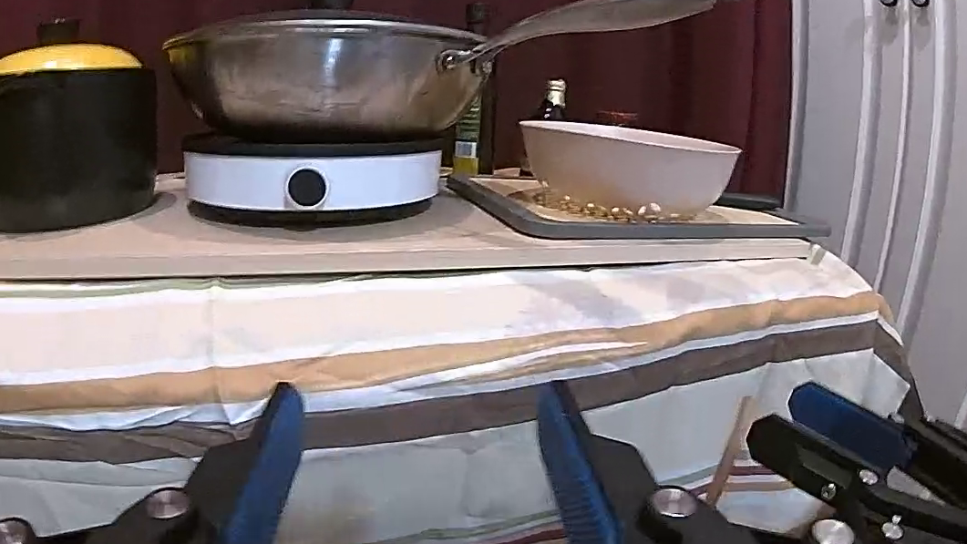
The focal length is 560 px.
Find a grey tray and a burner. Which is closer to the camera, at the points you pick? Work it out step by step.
Grey tray: at (478, 196), depth: about 59.1 cm
Burner: at (251, 183), depth: about 43.8 cm
Depths: 43.8 < 59.1
Answer: burner
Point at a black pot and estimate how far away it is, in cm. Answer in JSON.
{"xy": [64, 118], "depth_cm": 42.0}
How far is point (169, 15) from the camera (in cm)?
73.4
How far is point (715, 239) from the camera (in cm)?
50.5
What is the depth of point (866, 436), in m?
0.159
